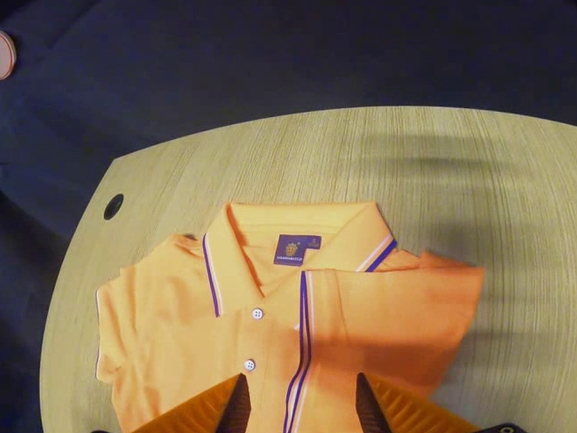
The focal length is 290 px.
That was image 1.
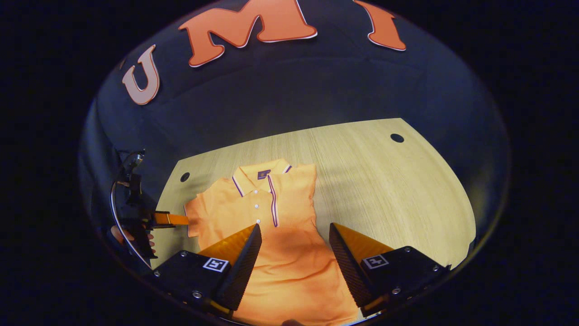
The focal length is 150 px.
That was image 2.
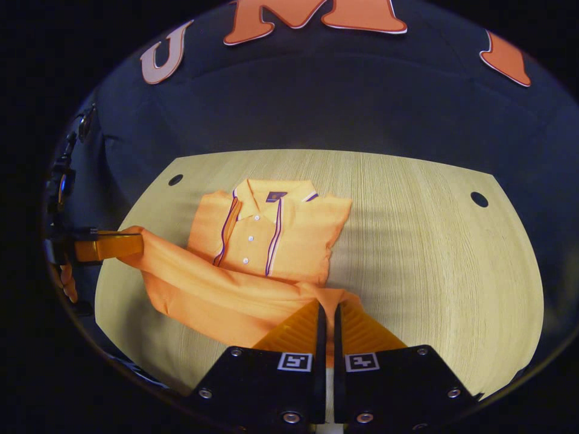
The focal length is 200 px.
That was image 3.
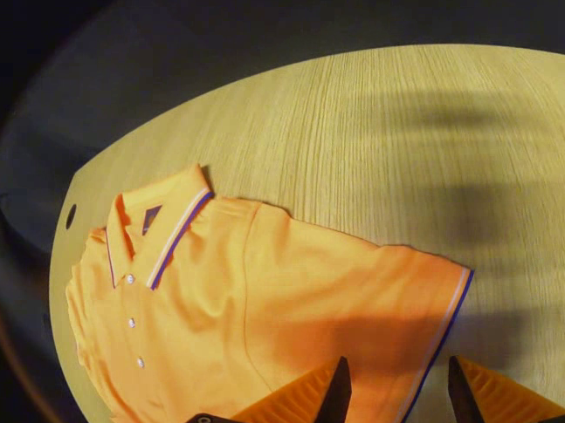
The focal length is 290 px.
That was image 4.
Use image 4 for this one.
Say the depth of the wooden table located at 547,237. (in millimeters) 105
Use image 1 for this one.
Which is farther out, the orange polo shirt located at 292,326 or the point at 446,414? orange polo shirt located at 292,326
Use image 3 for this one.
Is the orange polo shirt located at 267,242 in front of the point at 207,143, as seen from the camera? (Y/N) Y
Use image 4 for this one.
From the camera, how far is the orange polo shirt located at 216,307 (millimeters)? 186
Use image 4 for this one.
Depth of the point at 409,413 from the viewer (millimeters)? 103
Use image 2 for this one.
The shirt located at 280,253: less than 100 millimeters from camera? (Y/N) N
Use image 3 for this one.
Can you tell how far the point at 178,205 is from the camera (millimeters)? 421
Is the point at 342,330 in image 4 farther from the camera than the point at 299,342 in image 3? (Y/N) Y
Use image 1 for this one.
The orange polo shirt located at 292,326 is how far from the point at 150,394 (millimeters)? 175
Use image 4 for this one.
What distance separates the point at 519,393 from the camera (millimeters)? 58
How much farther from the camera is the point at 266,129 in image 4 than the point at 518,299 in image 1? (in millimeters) 100
